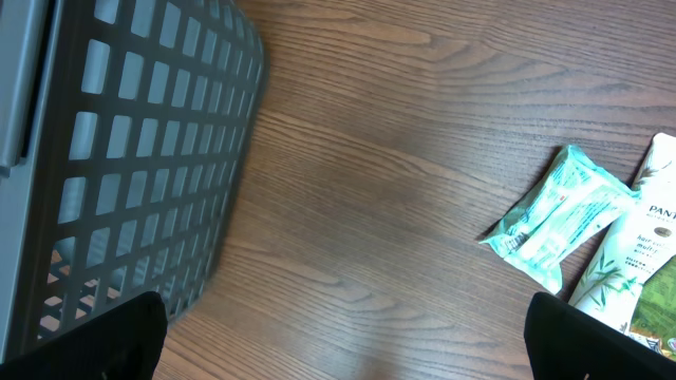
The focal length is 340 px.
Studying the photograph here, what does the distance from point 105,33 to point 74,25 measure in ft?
0.056

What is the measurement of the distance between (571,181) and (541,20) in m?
0.155

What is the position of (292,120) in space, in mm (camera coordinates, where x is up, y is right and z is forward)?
(81, -54, 394)

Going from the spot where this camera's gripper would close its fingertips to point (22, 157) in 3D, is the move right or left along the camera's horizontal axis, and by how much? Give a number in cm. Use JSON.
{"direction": "left", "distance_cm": 13.9}

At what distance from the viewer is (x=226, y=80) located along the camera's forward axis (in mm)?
300

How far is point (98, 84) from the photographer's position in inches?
6.79

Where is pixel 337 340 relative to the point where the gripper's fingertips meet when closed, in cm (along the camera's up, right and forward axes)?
(-14.5, -0.1, 31.6)

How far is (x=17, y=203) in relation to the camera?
154mm

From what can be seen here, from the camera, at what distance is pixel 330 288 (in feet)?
1.330

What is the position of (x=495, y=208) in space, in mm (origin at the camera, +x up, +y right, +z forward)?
(-18, 160, 351)

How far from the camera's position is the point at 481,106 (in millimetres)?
344

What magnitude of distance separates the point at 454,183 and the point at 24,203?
1.092ft

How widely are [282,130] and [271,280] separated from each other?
0.183 meters

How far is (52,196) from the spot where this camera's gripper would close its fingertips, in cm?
15.9

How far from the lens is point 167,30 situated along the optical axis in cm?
20.8

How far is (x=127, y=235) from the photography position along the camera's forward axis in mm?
240

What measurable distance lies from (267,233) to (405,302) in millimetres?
180

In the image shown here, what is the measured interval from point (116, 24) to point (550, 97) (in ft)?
1.156

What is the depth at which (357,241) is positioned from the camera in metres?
0.391

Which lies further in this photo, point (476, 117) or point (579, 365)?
point (476, 117)

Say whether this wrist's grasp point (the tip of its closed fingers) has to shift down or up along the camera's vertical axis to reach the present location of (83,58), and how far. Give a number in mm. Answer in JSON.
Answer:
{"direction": "up", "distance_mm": 95}

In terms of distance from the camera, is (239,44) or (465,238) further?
(465,238)

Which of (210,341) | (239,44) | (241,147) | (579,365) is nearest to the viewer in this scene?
(579,365)

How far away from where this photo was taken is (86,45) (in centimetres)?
15.7

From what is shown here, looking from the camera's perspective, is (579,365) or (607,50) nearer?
(579,365)

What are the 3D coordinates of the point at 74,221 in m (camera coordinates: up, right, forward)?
(-0.016, -0.145, 0.186)

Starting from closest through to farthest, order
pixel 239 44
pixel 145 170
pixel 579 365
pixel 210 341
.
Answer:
pixel 579 365, pixel 145 170, pixel 239 44, pixel 210 341
